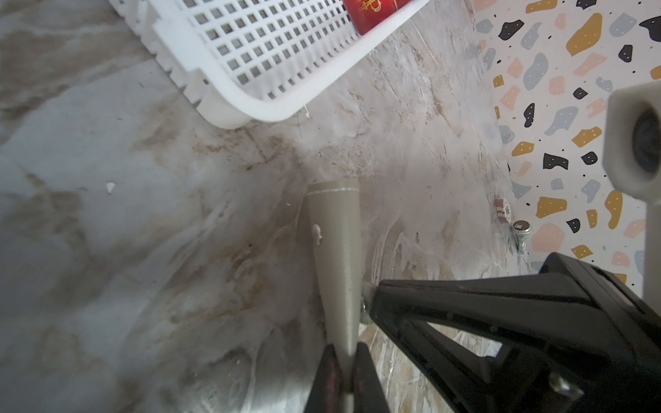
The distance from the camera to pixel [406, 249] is 22.2 cm.
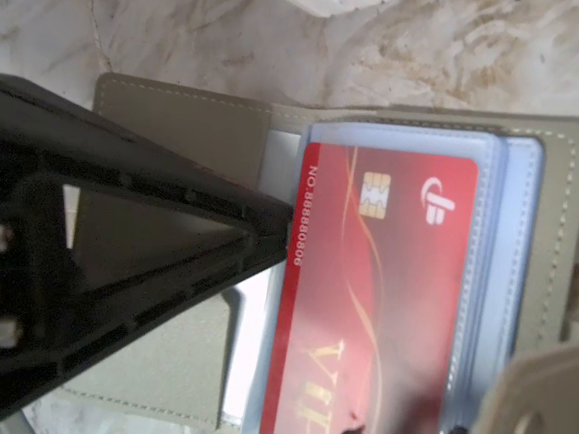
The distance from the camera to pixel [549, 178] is 8.6 cm.
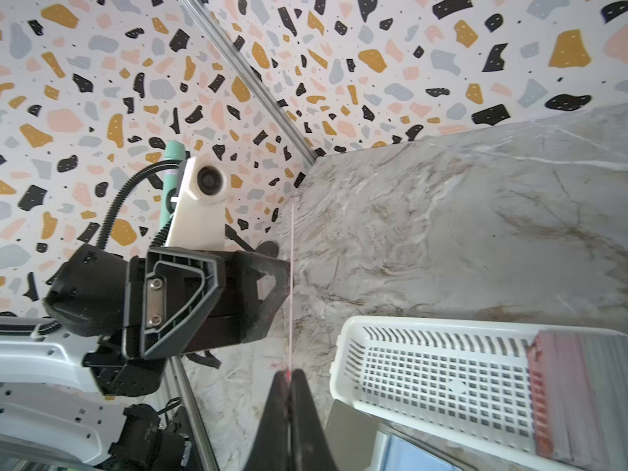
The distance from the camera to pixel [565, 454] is 20.2 cm.
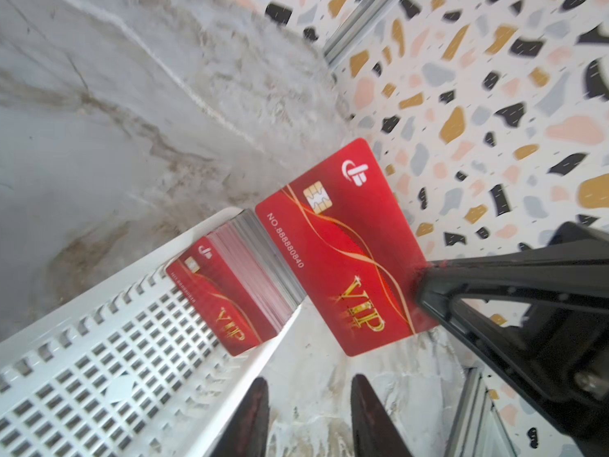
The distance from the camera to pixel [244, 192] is 29.9 cm.
